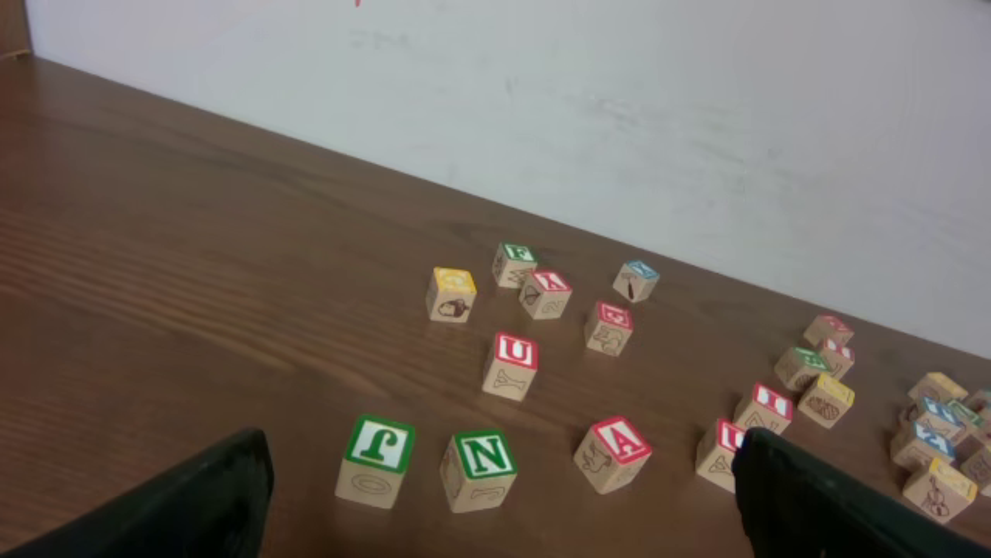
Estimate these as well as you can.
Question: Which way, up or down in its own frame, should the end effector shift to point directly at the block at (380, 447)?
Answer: Down

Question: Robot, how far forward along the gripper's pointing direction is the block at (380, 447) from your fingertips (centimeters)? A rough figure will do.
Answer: Approximately 12 centimeters

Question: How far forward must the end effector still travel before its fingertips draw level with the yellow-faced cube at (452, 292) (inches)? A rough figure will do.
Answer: Approximately 11 inches

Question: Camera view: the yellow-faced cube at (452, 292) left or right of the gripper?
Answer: Left

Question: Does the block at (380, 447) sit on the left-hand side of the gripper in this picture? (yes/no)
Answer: Yes

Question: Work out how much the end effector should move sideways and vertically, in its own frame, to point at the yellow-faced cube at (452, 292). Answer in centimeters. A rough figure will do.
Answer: 3 centimeters to the left; 11 centimeters down

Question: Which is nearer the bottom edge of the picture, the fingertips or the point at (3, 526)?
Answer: The point at (3, 526)

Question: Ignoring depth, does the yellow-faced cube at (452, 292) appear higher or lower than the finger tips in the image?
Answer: Higher

